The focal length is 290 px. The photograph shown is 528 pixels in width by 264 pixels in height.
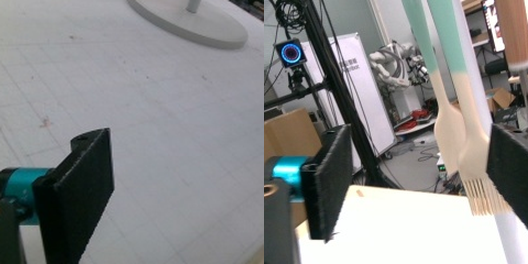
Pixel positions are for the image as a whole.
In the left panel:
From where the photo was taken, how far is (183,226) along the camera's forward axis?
0.556 feet

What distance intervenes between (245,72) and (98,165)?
330 mm

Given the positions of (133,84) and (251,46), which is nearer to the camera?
(133,84)

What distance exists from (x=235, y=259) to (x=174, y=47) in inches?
10.75

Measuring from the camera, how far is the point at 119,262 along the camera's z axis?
0.15 metres

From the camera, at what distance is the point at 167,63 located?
325mm

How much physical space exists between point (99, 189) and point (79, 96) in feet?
0.50

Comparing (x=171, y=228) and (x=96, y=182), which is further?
(x=171, y=228)

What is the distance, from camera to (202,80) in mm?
316

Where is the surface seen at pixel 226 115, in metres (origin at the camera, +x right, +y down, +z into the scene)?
(0.093, -0.016, 0.275)

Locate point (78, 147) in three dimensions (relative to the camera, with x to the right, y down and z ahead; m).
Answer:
(-0.016, 0.005, 0.092)

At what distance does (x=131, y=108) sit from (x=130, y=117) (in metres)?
0.01

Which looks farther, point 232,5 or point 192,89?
point 232,5

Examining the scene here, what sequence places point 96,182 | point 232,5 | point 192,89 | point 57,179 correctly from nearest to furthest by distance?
point 57,179 → point 96,182 → point 192,89 → point 232,5

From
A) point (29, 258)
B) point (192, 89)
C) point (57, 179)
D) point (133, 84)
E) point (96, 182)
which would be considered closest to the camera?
point (57, 179)

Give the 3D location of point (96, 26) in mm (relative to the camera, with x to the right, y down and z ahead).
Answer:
(-39, -122, 347)

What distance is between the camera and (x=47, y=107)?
22.0 centimetres

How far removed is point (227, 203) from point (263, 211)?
0.03 metres

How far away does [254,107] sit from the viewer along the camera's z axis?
0.991 feet

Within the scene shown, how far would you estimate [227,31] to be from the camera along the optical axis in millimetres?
442

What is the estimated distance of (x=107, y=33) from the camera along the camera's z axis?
33.9cm

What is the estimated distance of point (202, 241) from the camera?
0.537 feet

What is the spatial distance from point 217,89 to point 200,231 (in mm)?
185
